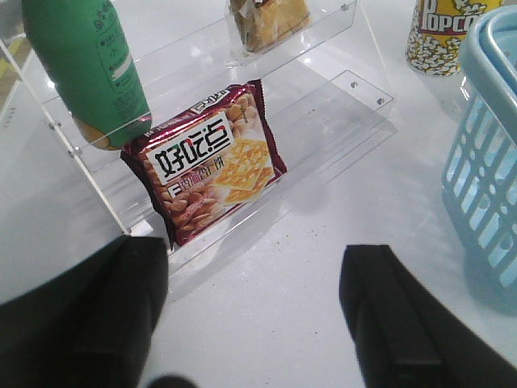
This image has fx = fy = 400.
* **the snack bag seen at (208,162) depth estimate:** 363 millimeters
* **the snack bag seen at (208,162) width:** 134 millimeters
* **viewer distance to the popcorn cup:** 493 millimeters
